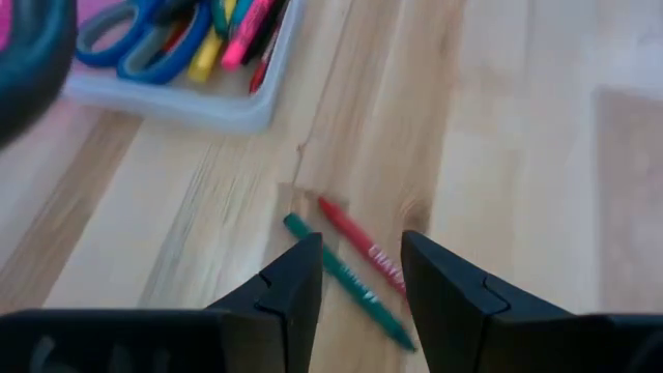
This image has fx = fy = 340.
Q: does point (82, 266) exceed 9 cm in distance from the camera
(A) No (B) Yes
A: (B) Yes
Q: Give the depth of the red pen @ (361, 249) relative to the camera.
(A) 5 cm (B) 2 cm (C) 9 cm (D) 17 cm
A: (D) 17 cm
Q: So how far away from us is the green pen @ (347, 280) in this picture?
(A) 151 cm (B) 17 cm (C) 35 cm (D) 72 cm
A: (B) 17 cm
